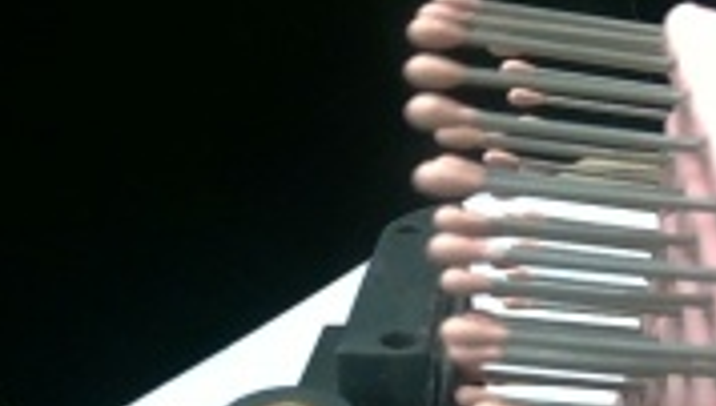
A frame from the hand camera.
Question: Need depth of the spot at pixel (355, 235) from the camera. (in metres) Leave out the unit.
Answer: 1.42

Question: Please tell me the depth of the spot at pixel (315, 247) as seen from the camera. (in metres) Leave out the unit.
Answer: 1.38

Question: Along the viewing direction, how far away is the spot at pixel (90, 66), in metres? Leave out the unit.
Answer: 1.18

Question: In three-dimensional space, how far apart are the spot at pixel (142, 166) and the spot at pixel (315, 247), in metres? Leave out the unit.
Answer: 0.29

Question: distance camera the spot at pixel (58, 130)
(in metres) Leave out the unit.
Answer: 1.17

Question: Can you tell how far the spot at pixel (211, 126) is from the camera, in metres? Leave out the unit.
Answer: 1.28

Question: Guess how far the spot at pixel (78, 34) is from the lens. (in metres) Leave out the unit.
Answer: 1.17

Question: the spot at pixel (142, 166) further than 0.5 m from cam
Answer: Yep.

